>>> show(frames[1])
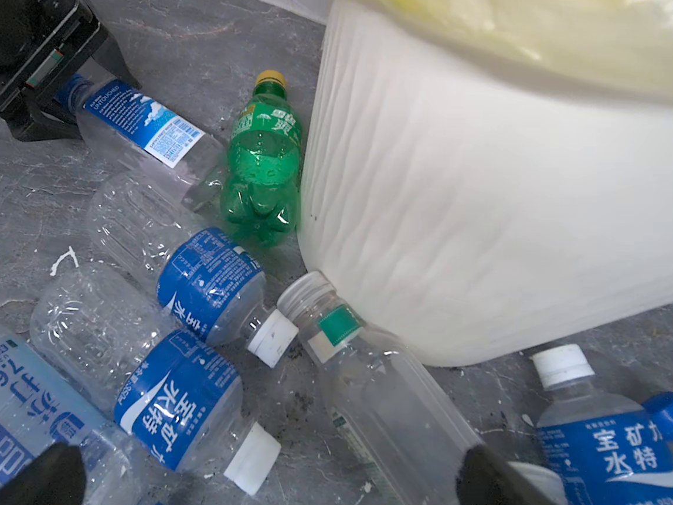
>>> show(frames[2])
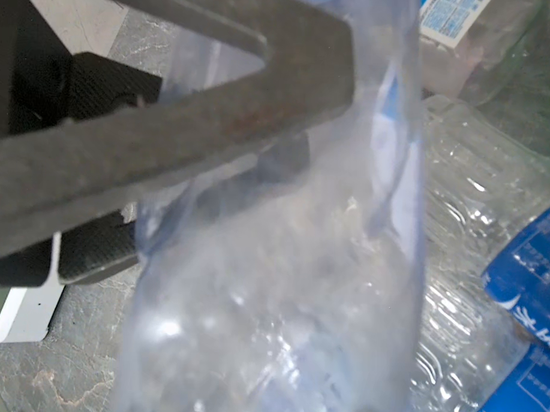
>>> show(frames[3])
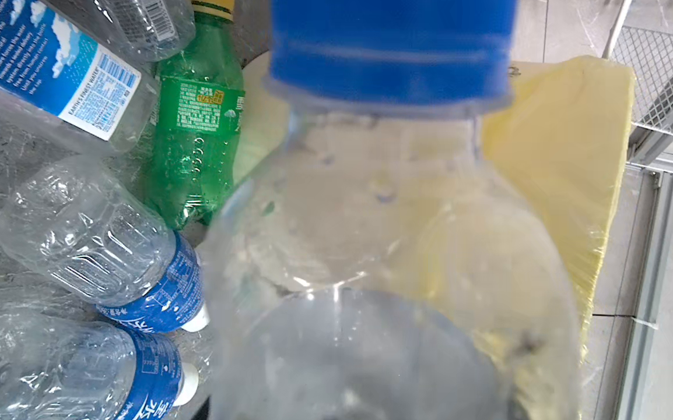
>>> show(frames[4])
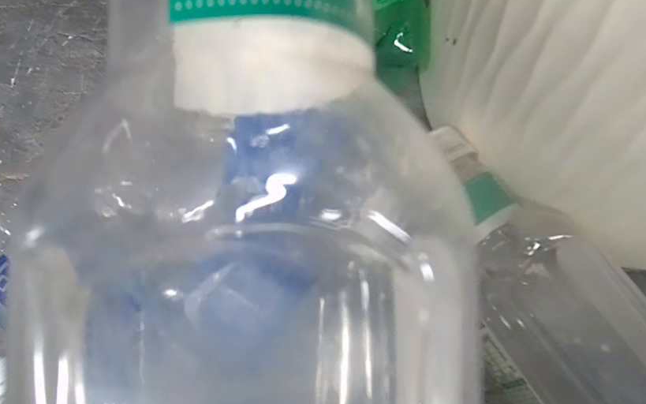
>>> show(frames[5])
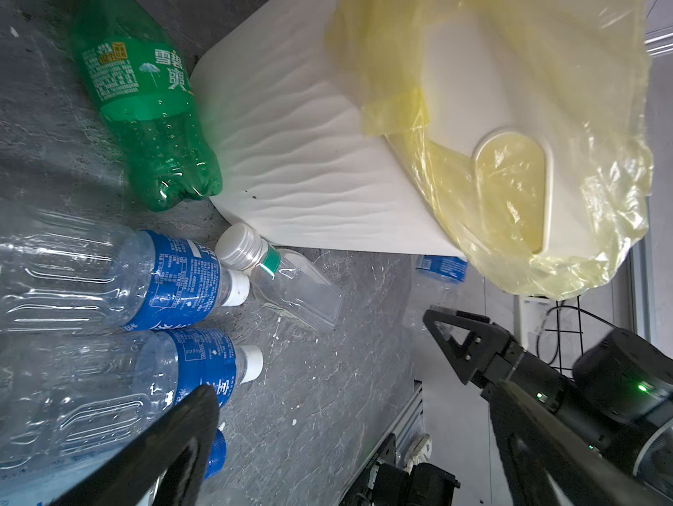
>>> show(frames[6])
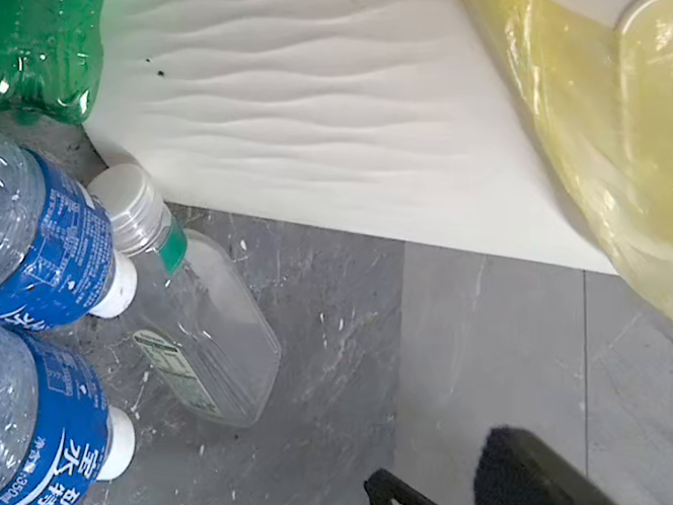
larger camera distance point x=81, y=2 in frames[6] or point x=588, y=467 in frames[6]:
point x=588, y=467 in frames[6]
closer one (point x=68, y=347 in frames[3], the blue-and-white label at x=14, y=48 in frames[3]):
the blue-and-white label at x=14, y=48 in frames[3]
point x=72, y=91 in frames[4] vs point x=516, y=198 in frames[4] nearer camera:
point x=516, y=198 in frames[4]
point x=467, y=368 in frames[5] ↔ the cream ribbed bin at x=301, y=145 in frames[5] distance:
27.0 cm
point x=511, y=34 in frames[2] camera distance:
21.1 cm
